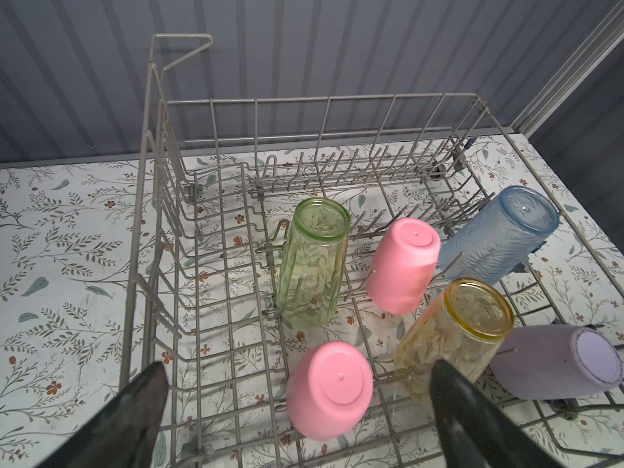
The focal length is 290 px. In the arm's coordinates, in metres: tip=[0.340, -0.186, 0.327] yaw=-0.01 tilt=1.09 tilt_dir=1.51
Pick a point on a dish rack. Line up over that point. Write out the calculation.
Dish rack: at (214, 327)
Going straight down, the gripper lands at: (268, 420)
Offset right in the image ≈ -0.077 m
Offset up in the image ≈ 0.096 m
Image right, in the arm's axes = (cos(yaw), sin(yaw)) = (cos(-0.01), sin(-0.01)) = (1.000, -0.010)
Image up, in the arm's axes = (-sin(yaw), cos(yaw)) = (0.010, 1.000)
Move = offset right × image right + offset up × image up = -0.077 × (1.000, -0.010) + 0.096 × (0.010, 1.000) = (-0.076, 0.097) m
Target = tip + move = (0.340, -0.186) + (-0.076, 0.097) = (0.264, -0.089) m
Distance to move = √((-0.076)² + 0.097²) = 0.123 m
Lined up before the move (within 0.02 m)? 0.123 ≥ 0.02, so no
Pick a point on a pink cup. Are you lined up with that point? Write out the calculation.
Pink cup: at (330, 386)
Going straight down, the gripper lands at: (268, 420)
Offset right in the image ≈ 0.048 m
Offset up in the image ≈ 0.017 m
Image right, in the arm's axes = (cos(yaw), sin(yaw)) = (cos(-0.01), sin(-0.01)) = (1.000, -0.010)
Image up, in the arm's axes = (-sin(yaw), cos(yaw)) = (0.010, 1.000)
Move = offset right × image right + offset up × image up = 0.048 × (1.000, -0.010) + 0.017 × (0.010, 1.000) = (0.048, 0.017) m
Target = tip + move = (0.340, -0.186) + (0.048, 0.017) = (0.388, -0.169) m
Distance to move = √(0.048² + 0.017²) = 0.051 m
Lined up (within 0.02 m)? 0.051 ≥ 0.02, so no
